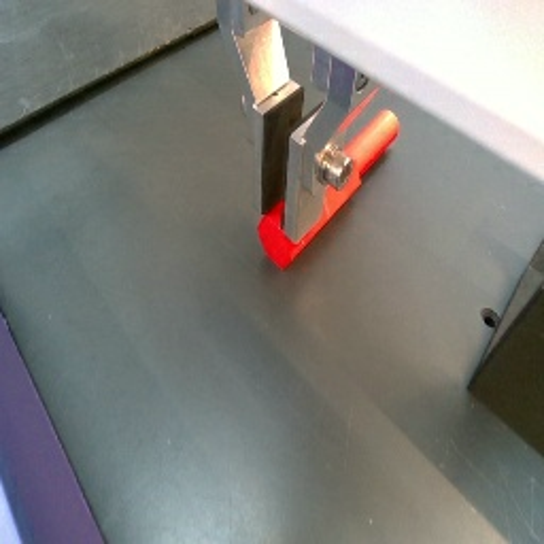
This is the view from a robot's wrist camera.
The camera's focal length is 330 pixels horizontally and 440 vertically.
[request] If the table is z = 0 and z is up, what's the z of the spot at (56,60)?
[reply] Its height is 2.2cm.
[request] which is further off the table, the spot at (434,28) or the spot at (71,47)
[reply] The spot at (434,28) is higher.
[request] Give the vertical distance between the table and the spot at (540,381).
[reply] It's 2.5cm up.
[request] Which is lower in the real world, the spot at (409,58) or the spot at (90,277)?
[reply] The spot at (90,277) is lower.
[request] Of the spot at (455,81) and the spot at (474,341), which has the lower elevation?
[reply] The spot at (474,341) is lower.
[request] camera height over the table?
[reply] It's 12.3cm up.
